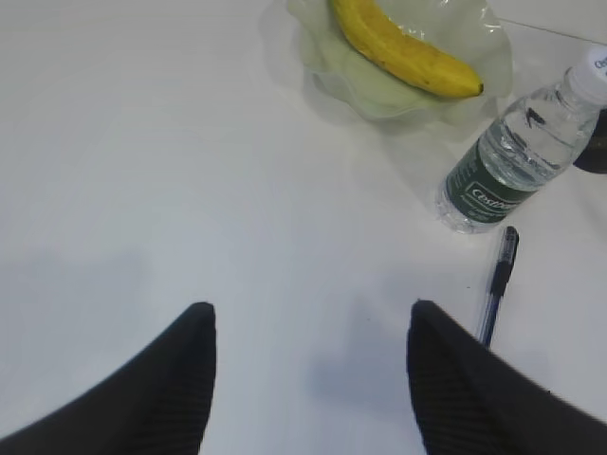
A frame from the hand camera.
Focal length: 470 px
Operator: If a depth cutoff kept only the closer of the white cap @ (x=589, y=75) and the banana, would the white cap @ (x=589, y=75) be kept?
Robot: yes
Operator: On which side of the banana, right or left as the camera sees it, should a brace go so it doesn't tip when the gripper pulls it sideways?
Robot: left
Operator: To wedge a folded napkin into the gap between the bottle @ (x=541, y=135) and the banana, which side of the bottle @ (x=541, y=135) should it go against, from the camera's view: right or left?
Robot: left
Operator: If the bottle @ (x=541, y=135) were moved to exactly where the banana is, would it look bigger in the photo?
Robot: no
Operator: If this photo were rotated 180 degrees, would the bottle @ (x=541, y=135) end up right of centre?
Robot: no
